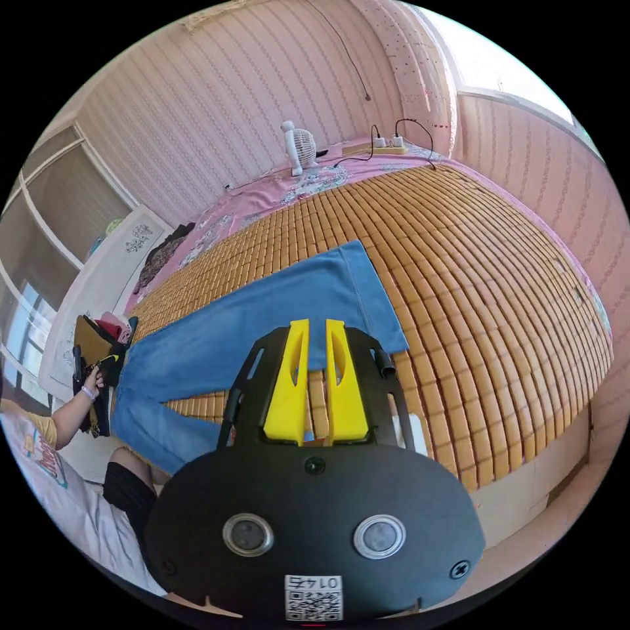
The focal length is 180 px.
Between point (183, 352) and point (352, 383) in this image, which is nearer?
point (352, 383)

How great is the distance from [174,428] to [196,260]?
0.763 metres

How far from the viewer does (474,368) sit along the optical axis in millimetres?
193

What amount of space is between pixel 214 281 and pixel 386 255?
54.1 cm

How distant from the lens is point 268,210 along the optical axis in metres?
0.721

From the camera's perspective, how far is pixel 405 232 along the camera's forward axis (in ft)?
1.192

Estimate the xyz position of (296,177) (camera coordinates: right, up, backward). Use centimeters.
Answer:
(-11.3, 82.3, -86.5)

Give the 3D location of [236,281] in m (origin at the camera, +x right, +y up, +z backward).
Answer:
(-0.235, 0.116, -0.505)

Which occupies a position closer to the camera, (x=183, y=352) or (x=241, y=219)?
(x=183, y=352)

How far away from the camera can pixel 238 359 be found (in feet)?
1.147

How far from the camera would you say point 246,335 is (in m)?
0.374

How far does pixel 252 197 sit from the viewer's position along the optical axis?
946mm

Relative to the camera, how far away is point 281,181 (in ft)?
3.039

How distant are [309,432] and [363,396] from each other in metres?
0.204

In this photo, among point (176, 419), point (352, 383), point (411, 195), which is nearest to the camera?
point (352, 383)

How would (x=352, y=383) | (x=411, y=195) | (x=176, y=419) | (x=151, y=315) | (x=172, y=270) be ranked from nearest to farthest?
(x=352, y=383), (x=176, y=419), (x=411, y=195), (x=151, y=315), (x=172, y=270)

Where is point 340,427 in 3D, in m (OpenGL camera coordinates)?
(0.009, -0.038, -0.059)

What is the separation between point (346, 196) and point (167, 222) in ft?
7.620

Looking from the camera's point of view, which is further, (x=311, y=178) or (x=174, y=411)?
(x=311, y=178)

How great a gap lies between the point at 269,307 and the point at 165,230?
232.3 centimetres

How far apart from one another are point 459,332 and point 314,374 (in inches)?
9.13

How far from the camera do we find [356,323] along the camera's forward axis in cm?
29.3

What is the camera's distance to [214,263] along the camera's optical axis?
64.4cm
